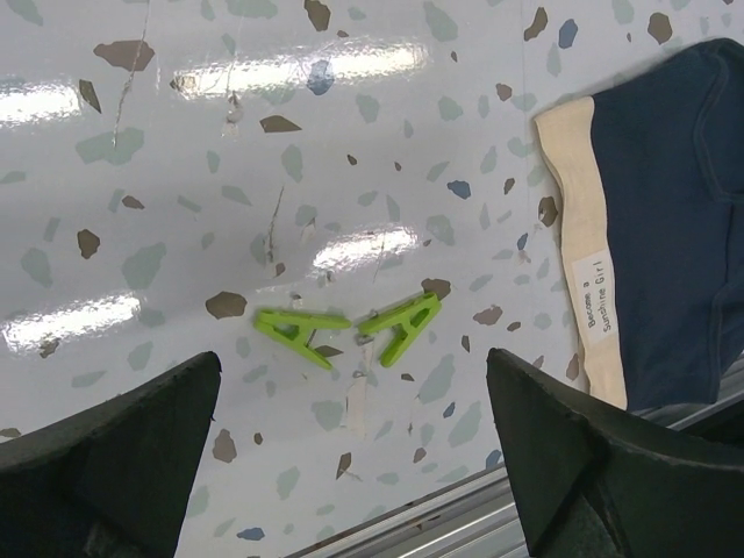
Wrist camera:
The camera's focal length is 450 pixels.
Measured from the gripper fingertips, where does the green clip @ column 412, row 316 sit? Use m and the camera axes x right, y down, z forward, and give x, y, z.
(0.027, -0.005, 0.112)
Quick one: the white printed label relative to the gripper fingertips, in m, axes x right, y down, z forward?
(0.153, -0.031, 0.157)
